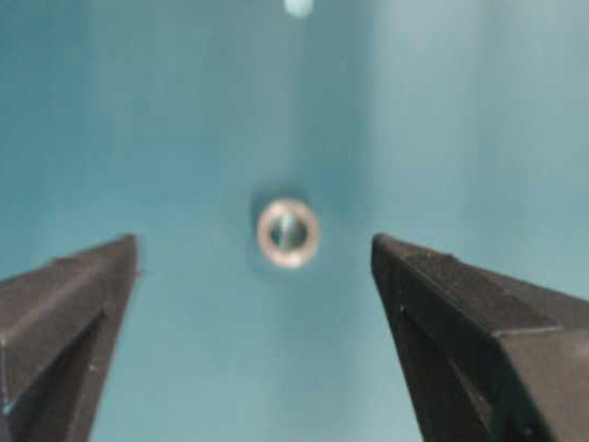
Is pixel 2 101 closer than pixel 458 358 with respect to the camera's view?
No

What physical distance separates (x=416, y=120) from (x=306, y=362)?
110 mm

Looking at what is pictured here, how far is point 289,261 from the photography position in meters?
0.270

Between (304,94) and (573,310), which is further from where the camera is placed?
(304,94)

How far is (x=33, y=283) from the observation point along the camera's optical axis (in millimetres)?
109

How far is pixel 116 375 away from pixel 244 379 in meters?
0.051

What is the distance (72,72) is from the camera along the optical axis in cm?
28.1

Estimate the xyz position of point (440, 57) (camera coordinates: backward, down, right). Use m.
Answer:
(-0.292, -0.070, 0.062)

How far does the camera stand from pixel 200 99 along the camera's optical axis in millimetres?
284

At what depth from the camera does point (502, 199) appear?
0.288 meters

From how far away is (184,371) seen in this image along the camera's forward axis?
0.897 ft

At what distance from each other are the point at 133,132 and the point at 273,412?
0.127 meters

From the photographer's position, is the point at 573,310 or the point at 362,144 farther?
the point at 362,144

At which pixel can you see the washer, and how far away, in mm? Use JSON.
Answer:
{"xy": [289, 231], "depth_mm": 277}

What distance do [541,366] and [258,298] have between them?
0.665 feet

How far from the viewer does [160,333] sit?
0.899 ft

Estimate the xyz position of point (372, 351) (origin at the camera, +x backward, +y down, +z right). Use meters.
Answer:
(-0.280, 0.053, 0.032)

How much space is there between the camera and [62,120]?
0.279 m
